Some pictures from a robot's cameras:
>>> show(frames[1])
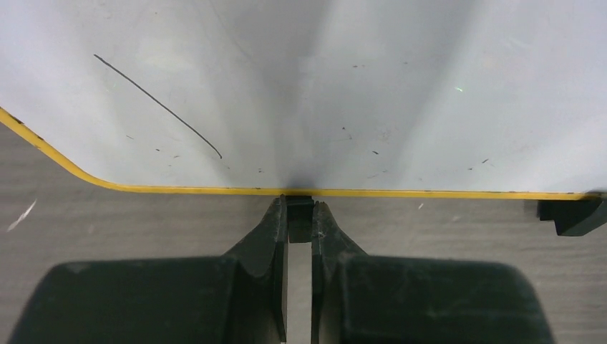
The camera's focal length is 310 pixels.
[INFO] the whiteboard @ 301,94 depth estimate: 10.6cm.
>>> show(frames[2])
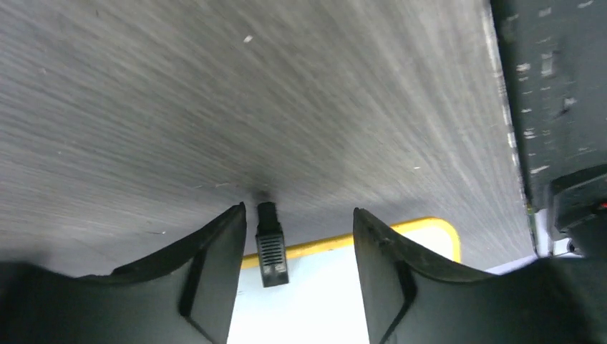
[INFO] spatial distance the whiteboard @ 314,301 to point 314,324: 1.3cm.
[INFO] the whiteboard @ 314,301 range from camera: 16.9cm.
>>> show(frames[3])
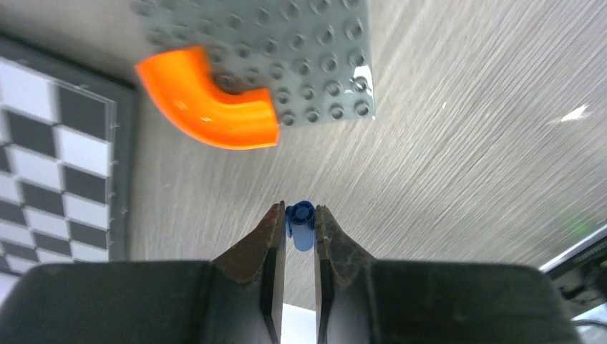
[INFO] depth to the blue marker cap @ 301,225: 13.8cm.
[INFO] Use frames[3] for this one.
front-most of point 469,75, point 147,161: Point 469,75.
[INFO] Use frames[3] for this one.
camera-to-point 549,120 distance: 20.1cm.
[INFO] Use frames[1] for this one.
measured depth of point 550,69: 9.4cm.
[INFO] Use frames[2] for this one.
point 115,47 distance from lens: 8.1cm.
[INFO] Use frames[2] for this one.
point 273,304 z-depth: 16.4cm.
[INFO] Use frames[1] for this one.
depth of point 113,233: 18.0cm.
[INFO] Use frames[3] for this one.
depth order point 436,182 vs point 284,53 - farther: Point 436,182.
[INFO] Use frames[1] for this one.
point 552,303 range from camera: 17.8cm.
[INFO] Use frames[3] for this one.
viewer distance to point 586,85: 18.5cm.
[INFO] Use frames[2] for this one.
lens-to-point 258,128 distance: 11.7cm.
